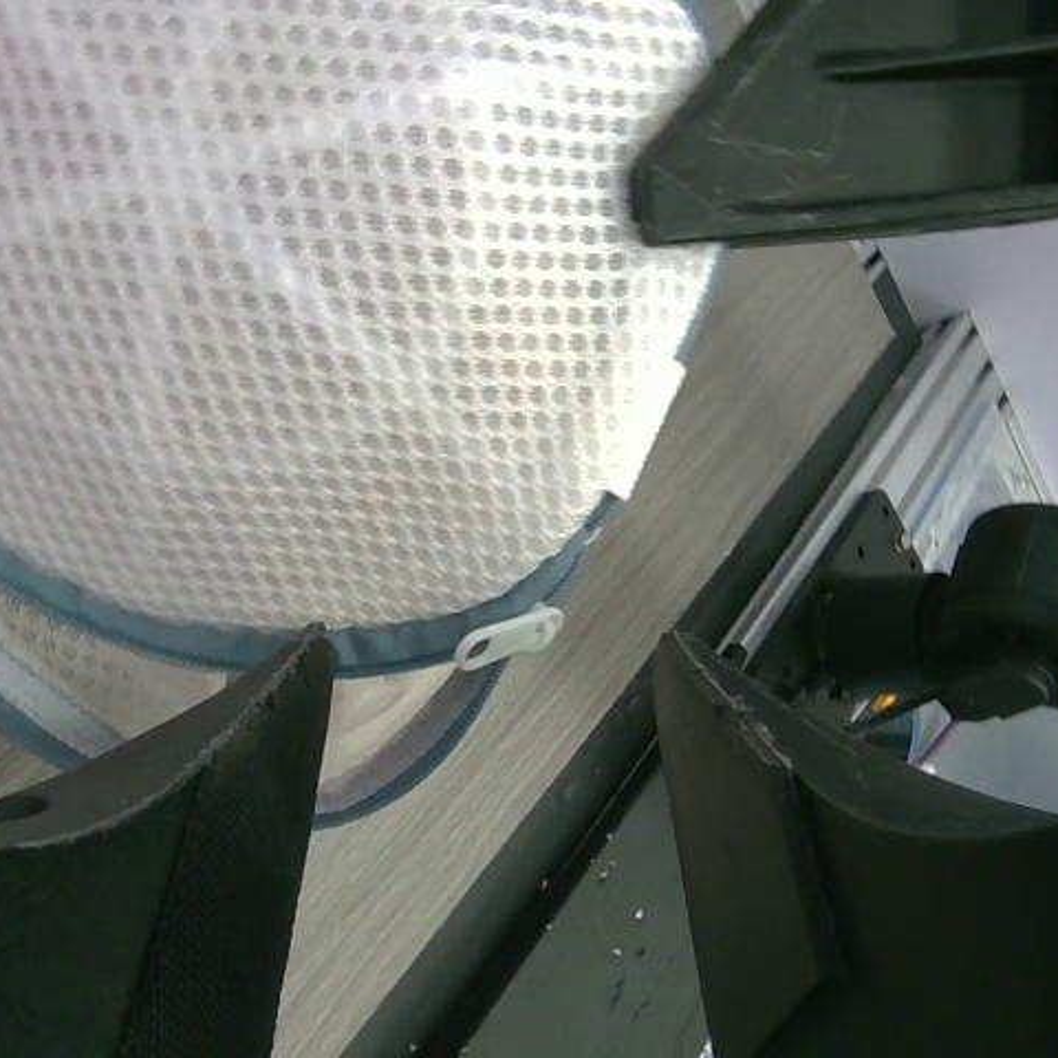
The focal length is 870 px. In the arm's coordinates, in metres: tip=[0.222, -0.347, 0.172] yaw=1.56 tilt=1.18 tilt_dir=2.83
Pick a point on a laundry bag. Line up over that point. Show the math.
Laundry bag: pixel (245, 320)
Going straight down, the gripper lands at: (500, 639)
Gap right in the picture ≈ -0.052 m
Gap up in the picture ≈ 0.039 m
Picture right, in the arm's axes = (cos(yaw), sin(yaw)) = (cos(1.56), sin(1.56)) = (0.011, 1.000)
Picture up, in the arm's axes = (-sin(yaw), cos(yaw)) = (-1.000, 0.011)
Move = gap right × picture right + gap up × picture up = -0.052 × (0.011, 1.000) + 0.039 × (-1.000, 0.011) = (-0.040, -0.052) m
Target = tip + move = (0.222, -0.347) + (-0.040, -0.052) = (0.182, -0.399) m
Length of the move = √((-0.040)² + (-0.052)²) = 0.066 m
Lined up already (within 0.02 m)? 0.066 ≥ 0.02, so no
